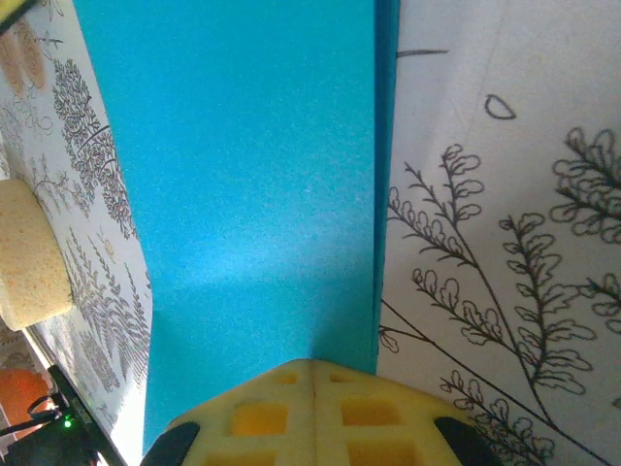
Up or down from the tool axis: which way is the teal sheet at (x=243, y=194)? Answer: up
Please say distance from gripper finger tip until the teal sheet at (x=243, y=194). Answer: around 48 millimetres
